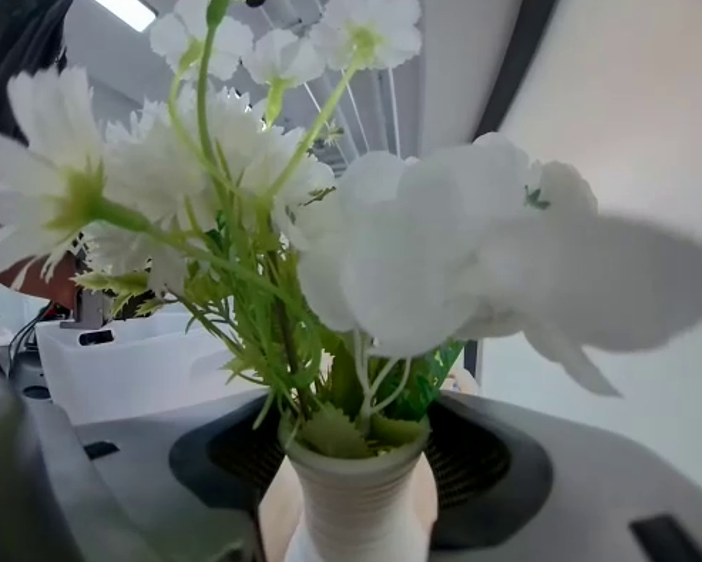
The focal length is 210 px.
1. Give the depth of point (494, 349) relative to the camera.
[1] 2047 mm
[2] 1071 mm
2
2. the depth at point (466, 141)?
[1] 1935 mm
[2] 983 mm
2
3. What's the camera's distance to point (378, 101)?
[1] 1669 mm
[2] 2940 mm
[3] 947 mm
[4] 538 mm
3
